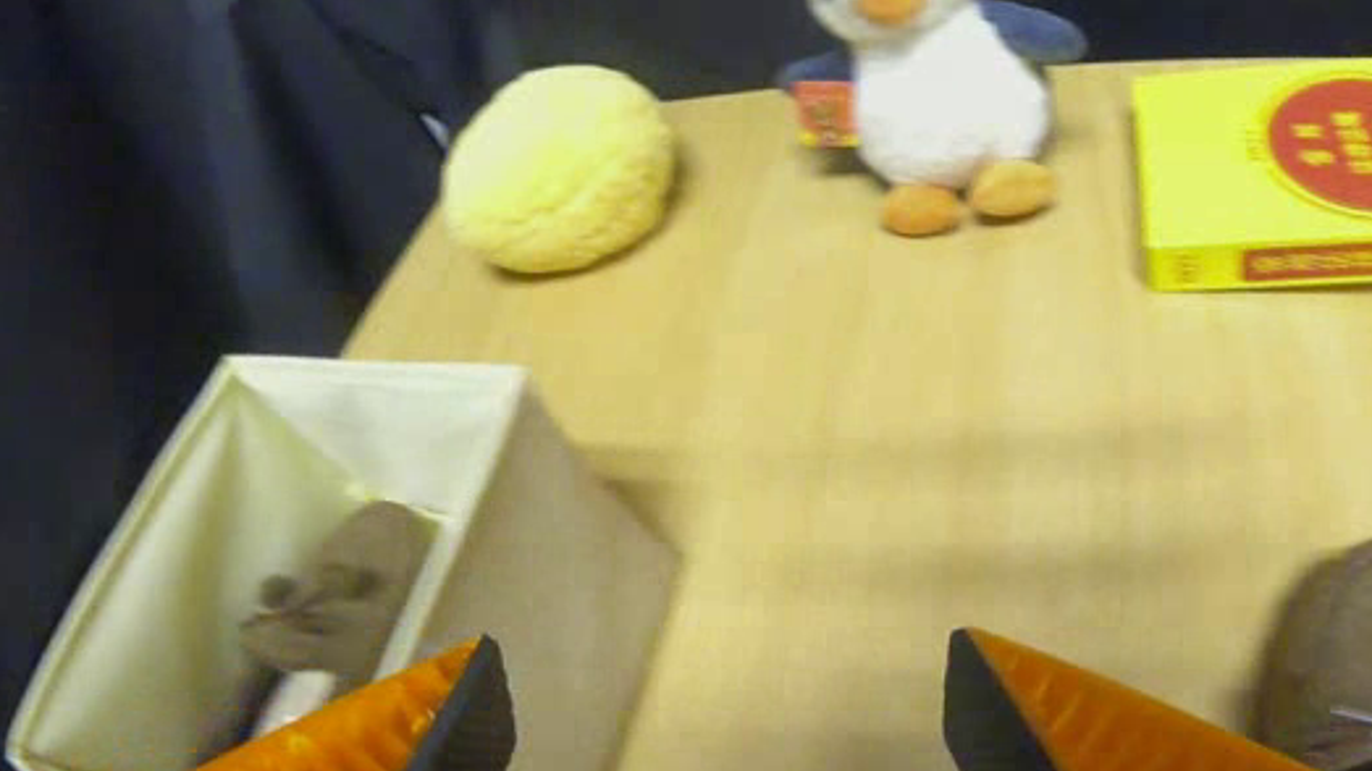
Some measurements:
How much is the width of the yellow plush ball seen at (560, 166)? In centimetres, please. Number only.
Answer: 15
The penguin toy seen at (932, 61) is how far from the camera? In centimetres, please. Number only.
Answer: 47
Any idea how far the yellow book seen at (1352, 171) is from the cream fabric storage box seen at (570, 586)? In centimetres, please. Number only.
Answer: 47
